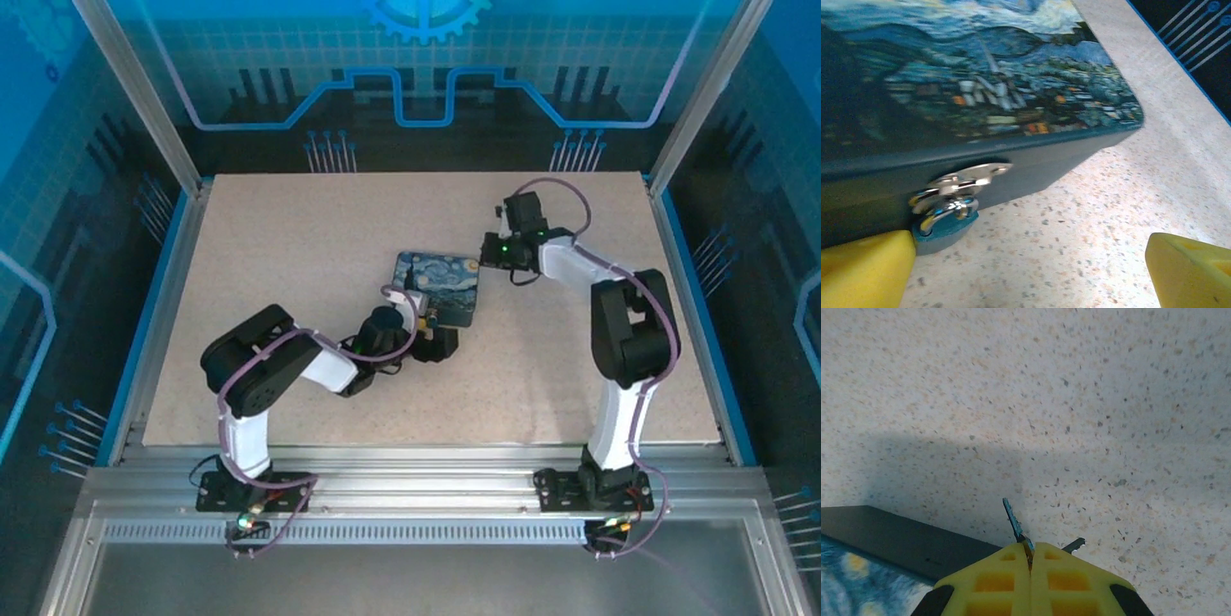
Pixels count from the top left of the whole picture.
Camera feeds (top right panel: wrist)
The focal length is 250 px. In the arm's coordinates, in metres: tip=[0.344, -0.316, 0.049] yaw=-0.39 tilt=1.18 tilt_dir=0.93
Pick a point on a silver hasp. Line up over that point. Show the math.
Silver hasp: at (966, 180)
Where the gripper would land: (990, 264)
Offset right in the image ≈ -0.034 m
Offset up in the image ≈ 0.006 m
Image right, in the arm's axes = (cos(yaw), sin(yaw)) = (cos(-0.39), sin(-0.39)) = (0.925, -0.380)
Image up, in the arm's axes = (-sin(yaw), cos(yaw)) = (0.380, 0.925)
Move = offset right * image right + offset up * image up = -0.034 * (0.925, -0.380) + 0.006 * (0.380, 0.925) = (-0.029, 0.018) m
New position = tip + move = (0.344, -0.316) + (-0.029, 0.018) = (0.315, -0.298) m
Distance to move = sqrt((-0.029)^2 + 0.018^2) = 0.034 m
Lined up before moving (within 0.02 m)? 0.034 >= 0.02, so no
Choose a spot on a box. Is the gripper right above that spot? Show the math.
Box: at (980, 97)
Where the gripper would land: (990, 264)
Offset right in the image ≈ -0.037 m
Offset up in the image ≈ 0.022 m
Image right, in the arm's axes = (cos(yaw), sin(yaw)) = (cos(-0.39), sin(-0.39)) = (0.925, -0.380)
Image up, in the arm's axes = (-sin(yaw), cos(yaw)) = (0.380, 0.925)
Move = offset right * image right + offset up * image up = -0.037 * (0.925, -0.380) + 0.022 * (0.380, 0.925) = (-0.026, 0.034) m
New position = tip + move = (0.344, -0.316) + (-0.026, 0.034) = (0.318, -0.282) m
Distance to move = sqrt((-0.026)^2 + 0.034^2) = 0.043 m
Lined up (within 0.02 m)? 0.043 >= 0.02, so no
